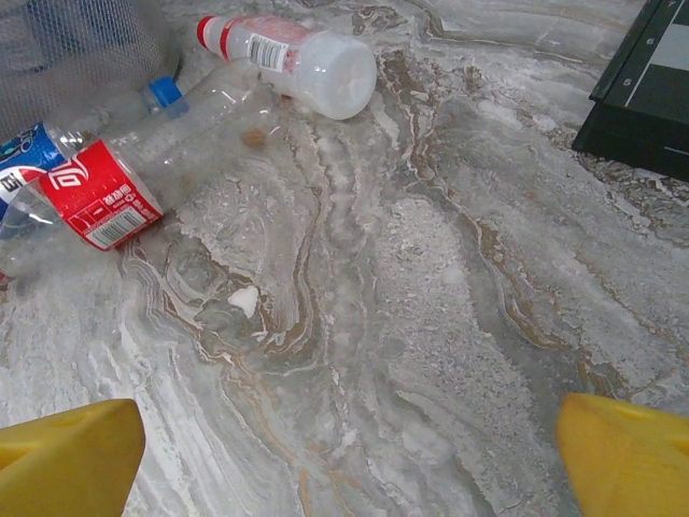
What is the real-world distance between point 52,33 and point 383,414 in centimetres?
35.9

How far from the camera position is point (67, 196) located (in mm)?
256

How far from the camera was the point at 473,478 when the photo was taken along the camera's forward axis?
19.2 cm

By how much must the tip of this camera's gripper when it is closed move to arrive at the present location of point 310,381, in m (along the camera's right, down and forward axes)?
(-0.020, 0.031, 0.135)

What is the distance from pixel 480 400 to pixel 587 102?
22.2 cm

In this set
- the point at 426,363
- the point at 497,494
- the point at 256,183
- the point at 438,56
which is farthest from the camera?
the point at 438,56

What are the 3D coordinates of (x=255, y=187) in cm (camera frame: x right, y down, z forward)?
(-6.6, -5.2, 30.8)

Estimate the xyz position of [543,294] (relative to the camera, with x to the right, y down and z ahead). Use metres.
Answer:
(0.108, 0.019, 0.229)

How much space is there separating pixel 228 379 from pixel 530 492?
0.16 metres

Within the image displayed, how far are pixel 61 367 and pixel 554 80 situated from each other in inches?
15.40

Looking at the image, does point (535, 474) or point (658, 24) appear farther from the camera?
point (658, 24)

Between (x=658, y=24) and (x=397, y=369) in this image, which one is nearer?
(x=397, y=369)

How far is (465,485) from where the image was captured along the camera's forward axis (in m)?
0.19

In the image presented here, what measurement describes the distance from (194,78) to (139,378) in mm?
285

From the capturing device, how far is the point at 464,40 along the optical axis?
0.35 m

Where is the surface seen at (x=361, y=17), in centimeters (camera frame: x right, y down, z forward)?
(1.4, -22.7, 39.3)

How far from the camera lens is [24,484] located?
2.44 inches

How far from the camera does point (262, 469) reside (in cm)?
21.1

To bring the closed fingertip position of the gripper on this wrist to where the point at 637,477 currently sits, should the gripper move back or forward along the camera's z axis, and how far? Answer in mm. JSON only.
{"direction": "back", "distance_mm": 24}

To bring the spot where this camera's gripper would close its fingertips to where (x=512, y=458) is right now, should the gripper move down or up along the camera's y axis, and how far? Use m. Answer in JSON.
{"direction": "down", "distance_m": 0.057}

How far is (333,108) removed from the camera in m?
0.29

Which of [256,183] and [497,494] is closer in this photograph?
[497,494]

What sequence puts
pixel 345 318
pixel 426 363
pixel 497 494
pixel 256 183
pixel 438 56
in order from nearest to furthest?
1. pixel 497 494
2. pixel 426 363
3. pixel 345 318
4. pixel 256 183
5. pixel 438 56

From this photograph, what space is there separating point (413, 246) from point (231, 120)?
0.570 feet

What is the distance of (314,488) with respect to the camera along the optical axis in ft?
0.66

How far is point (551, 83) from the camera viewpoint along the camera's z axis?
30.6cm

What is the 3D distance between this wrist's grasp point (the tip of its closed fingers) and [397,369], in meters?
0.14
